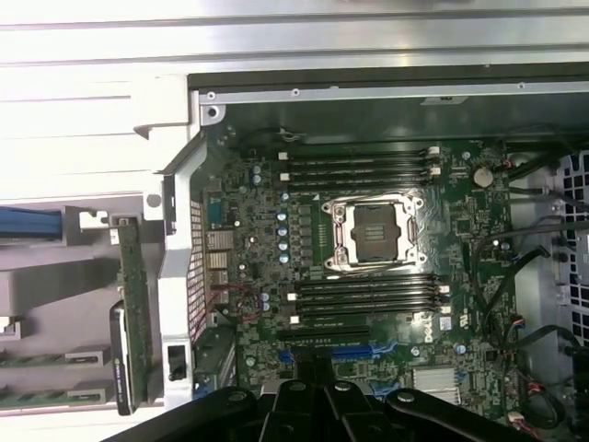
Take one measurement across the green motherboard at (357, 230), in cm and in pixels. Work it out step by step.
Actual size ≈ 23.6 cm
Endpoints: (355, 145), (362, 381)
Size in the image = sqrt((362 - 355)^2 + (381 - 145)^2) = 236 px
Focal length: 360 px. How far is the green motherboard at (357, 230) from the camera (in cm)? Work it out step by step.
Depth = focal length * actual size / size in the image = 360 * 23.6 / 236 = 36.0 cm
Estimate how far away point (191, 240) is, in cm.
22.5
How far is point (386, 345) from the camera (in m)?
0.358
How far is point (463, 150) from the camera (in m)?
0.367
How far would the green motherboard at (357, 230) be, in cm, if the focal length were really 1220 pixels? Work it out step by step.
Depth = focal length * actual size / size in the image = 1220 * 23.6 / 236 = 122.0 cm
